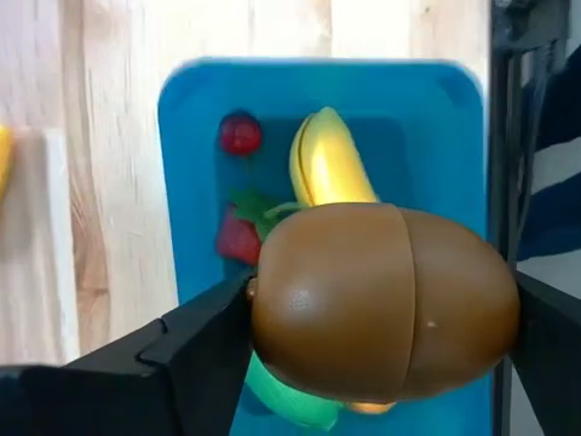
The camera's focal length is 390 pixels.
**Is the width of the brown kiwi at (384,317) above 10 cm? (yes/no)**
no

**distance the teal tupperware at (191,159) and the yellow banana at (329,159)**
~6.1 cm

